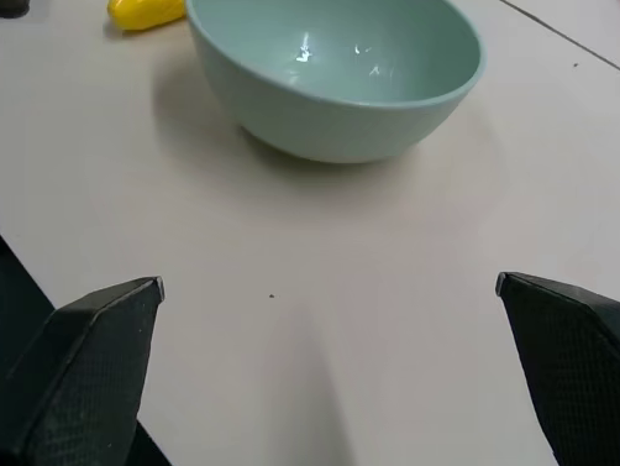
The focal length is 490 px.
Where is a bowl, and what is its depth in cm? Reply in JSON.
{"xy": [332, 57], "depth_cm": 26.6}
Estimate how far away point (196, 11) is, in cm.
21.0
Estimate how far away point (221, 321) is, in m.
0.177
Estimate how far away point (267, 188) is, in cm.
22.1
